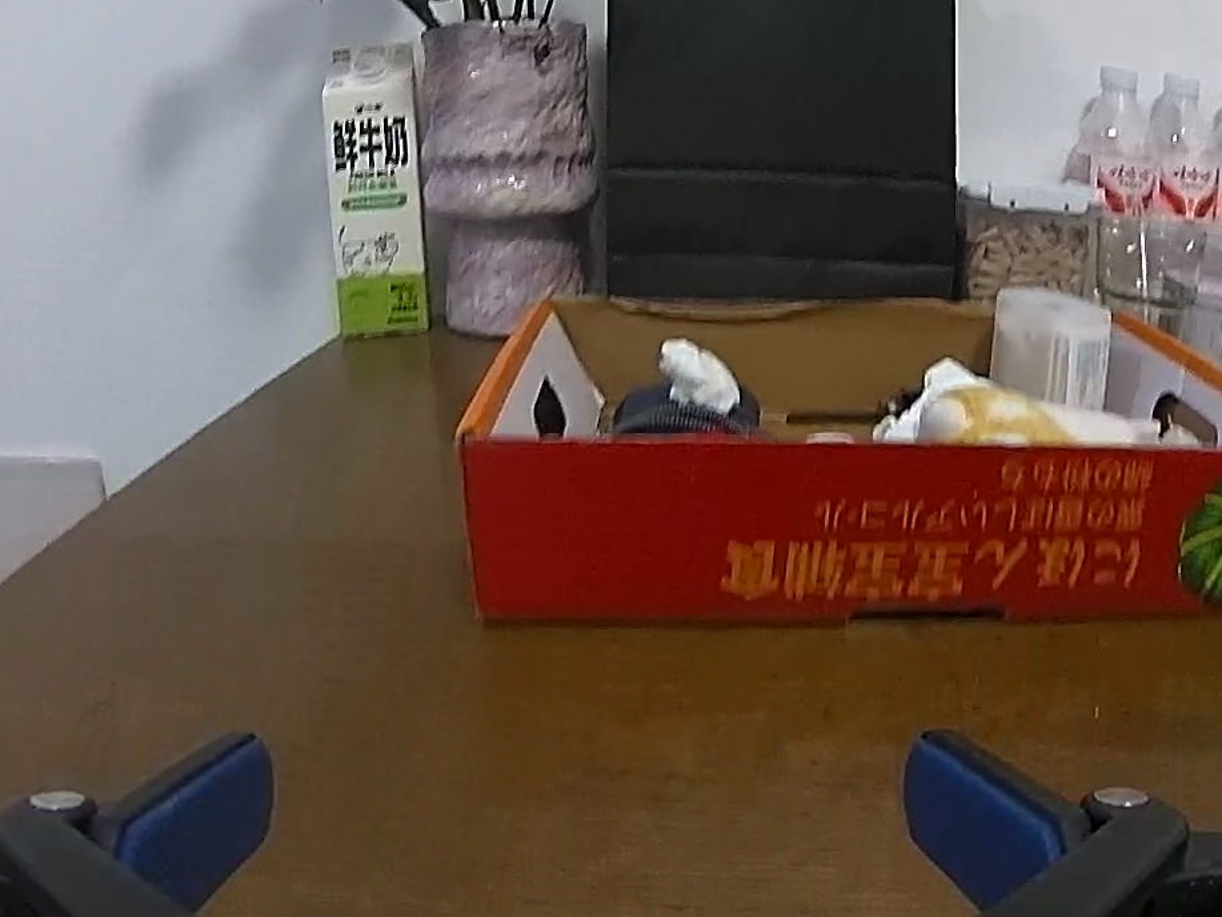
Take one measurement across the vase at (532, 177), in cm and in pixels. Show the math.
Physical span ~ 13.3 cm
Edge pixels: (422, 181), (595, 175)
Span in pixels = sqrt((595 - 422)**2 + (181 - 175)**2) = 173 px
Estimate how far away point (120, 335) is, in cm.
95.5
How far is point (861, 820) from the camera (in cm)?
25.8
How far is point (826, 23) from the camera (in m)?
0.65
